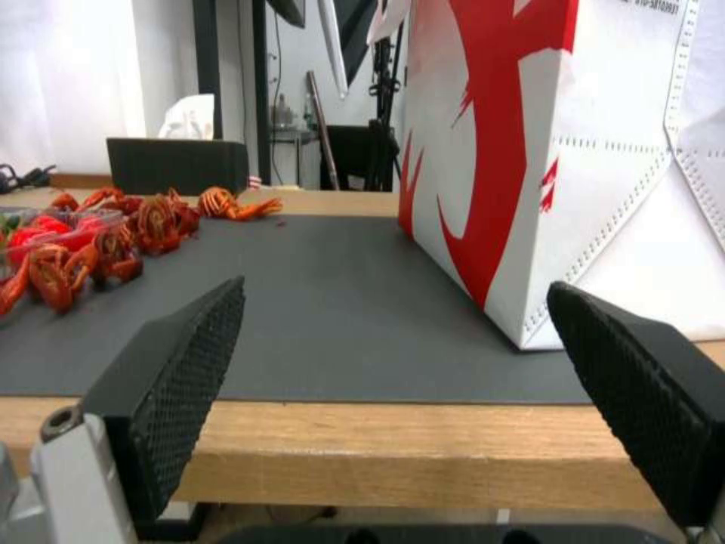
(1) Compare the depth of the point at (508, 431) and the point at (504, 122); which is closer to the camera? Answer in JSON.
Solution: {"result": "point at (508, 431)"}
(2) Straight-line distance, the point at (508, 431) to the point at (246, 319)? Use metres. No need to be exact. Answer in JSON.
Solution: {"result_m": 0.18}
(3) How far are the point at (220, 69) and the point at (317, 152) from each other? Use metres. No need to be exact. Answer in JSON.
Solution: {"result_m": 1.58}
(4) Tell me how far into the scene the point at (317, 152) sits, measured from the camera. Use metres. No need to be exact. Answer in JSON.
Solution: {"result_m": 2.56}
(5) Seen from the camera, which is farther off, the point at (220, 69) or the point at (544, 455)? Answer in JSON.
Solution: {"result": "point at (220, 69)"}
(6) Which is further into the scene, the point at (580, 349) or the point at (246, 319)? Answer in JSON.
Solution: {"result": "point at (246, 319)"}
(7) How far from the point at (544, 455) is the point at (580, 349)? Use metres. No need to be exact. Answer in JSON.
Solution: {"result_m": 0.06}
